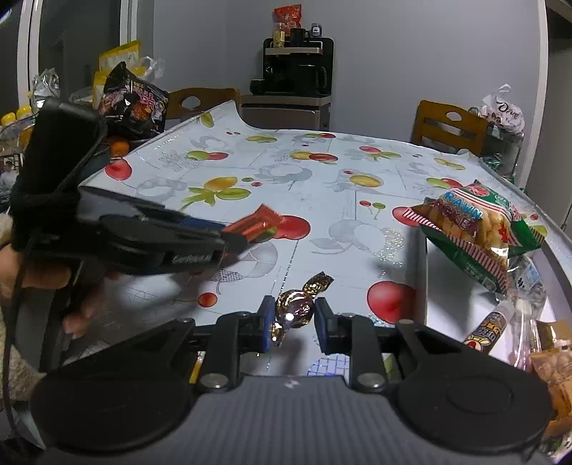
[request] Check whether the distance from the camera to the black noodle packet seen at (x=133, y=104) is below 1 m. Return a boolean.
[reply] true
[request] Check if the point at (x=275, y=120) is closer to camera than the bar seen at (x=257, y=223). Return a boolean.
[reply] false
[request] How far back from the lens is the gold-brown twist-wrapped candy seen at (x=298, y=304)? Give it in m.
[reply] 0.136 m
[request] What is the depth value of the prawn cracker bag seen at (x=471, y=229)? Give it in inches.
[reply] 7.0 in
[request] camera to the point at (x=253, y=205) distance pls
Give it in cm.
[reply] 35.6 cm
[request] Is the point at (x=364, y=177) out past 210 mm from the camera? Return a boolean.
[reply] true
